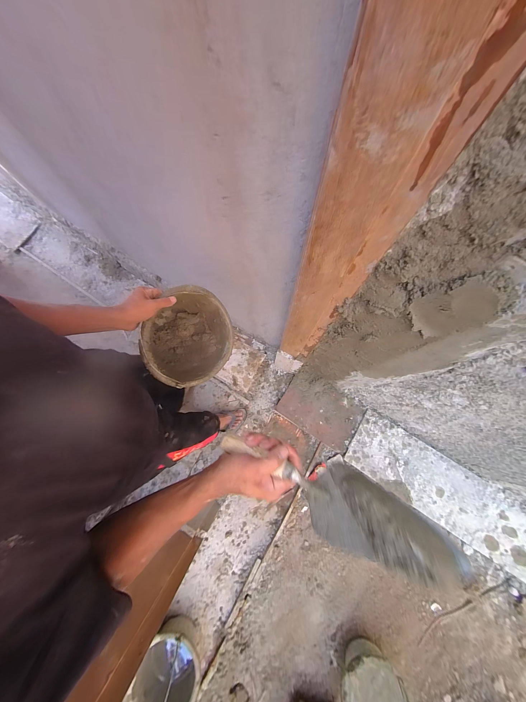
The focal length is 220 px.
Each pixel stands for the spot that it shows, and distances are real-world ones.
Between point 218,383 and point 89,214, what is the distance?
1.215 metres

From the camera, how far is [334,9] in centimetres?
22.0

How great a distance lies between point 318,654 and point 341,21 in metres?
1.797

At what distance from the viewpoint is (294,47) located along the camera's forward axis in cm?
25.8

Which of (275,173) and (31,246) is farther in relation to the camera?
(31,246)

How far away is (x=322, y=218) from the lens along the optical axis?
13.67 inches

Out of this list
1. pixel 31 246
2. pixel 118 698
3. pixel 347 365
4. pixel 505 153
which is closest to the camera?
pixel 505 153

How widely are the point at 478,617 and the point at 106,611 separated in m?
1.673

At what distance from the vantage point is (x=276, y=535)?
3.406 ft

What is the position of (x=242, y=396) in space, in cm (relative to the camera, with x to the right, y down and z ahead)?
(-11.6, 26.0, 127.1)

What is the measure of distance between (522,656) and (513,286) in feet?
5.729

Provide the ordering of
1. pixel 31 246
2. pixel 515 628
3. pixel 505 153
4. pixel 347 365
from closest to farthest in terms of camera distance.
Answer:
pixel 505 153 < pixel 347 365 < pixel 515 628 < pixel 31 246

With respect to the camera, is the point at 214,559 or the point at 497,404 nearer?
the point at 497,404

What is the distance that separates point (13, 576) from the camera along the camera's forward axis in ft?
0.507

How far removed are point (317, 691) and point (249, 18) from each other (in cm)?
193.2

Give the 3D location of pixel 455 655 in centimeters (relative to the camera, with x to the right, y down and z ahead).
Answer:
(85.0, 134.7, 98.4)

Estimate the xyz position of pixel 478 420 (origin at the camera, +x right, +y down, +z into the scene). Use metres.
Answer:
(0.688, 0.221, 0.711)

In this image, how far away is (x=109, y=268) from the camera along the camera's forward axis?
1.592 meters

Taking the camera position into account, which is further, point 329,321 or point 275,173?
point 329,321

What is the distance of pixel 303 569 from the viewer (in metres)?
1.042

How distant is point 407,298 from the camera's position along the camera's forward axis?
0.462 m

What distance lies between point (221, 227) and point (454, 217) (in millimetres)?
513

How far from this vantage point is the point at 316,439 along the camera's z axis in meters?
1.191
